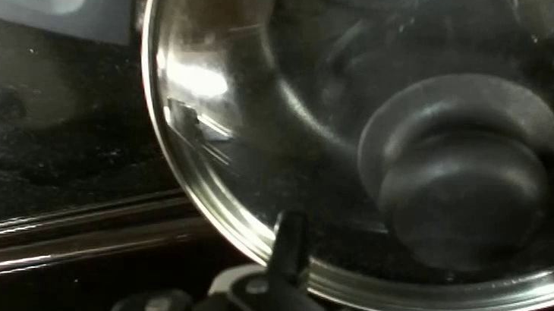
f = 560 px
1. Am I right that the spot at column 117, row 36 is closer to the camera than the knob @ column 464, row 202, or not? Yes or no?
no
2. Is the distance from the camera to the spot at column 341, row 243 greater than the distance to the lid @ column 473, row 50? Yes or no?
yes
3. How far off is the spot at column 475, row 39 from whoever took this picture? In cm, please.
17.1 centimetres
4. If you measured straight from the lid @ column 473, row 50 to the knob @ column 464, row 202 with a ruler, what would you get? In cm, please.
6.4 centimetres
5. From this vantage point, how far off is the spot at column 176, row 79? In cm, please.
18.2 centimetres
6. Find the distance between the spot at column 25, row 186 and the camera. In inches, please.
14.3 inches
